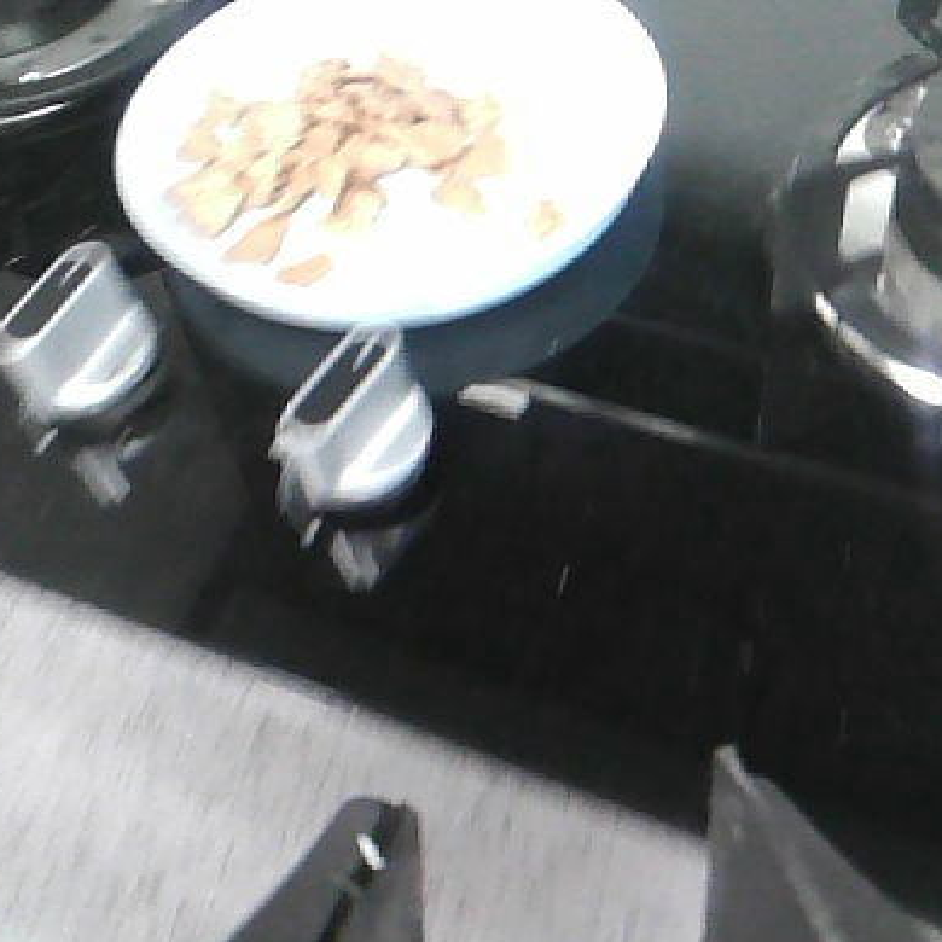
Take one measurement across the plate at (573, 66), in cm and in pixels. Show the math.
Physical size ≈ 17.7 cm
Edge pixels: (117, 164), (646, 164)
Size in pixels = 646 − 117 = 529 px
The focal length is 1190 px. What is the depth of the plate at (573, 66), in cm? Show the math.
Depth = focal length × physical size / size in pixels = 1190 × 17.7 / 529 = 39.8 cm
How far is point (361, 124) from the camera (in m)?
0.42
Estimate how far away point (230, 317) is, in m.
0.39
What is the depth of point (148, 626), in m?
0.33
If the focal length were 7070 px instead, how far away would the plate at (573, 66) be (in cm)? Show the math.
Depth = focal length × physical size / size in pixels = 7070 × 17.7 / 529 = 236.6 cm
